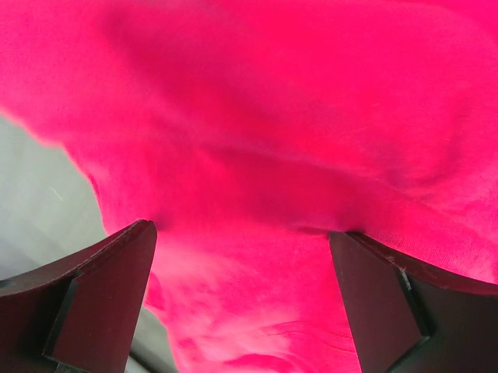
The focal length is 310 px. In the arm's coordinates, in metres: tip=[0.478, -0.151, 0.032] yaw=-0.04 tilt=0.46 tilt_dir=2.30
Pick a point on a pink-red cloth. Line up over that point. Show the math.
Pink-red cloth: at (258, 127)
Where the gripper would land: (242, 225)
Offset right in the image ≈ 0.004 m
Offset up in the image ≈ 0.048 m
Image right, in the arm's axes = (cos(yaw), sin(yaw)) = (cos(-0.04), sin(-0.04)) = (0.999, -0.040)
Image up, in the arm's axes = (-sin(yaw), cos(yaw)) = (0.040, 0.999)
Move = offset right * image right + offset up * image up = 0.004 * (0.999, -0.040) + 0.048 * (0.040, 0.999) = (0.006, 0.048) m
New position = tip + move = (0.478, -0.151) + (0.006, 0.048) = (0.484, -0.103) m
Length of the move = sqrt(0.006^2 + 0.048^2) = 0.048 m
Already lined up (within 0.02 m)? 0.048 >= 0.02, so no
